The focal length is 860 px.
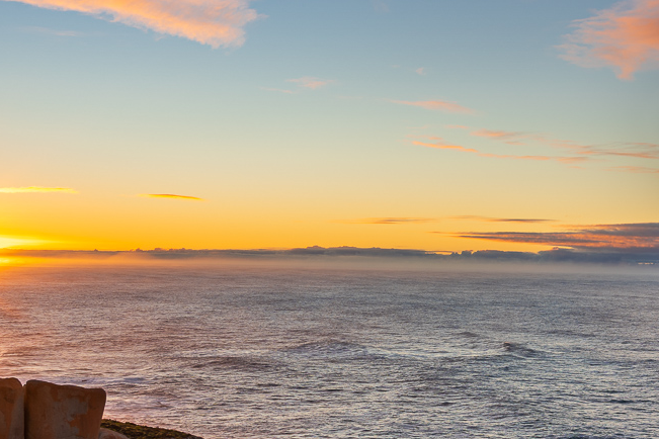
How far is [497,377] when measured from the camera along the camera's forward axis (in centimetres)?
5893

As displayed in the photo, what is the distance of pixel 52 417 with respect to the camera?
21.5 meters

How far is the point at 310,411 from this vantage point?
153 ft

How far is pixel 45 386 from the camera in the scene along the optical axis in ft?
71.4

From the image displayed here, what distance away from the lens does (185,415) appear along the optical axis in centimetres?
4502

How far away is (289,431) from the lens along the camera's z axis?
136 ft

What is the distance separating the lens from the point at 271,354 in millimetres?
73958
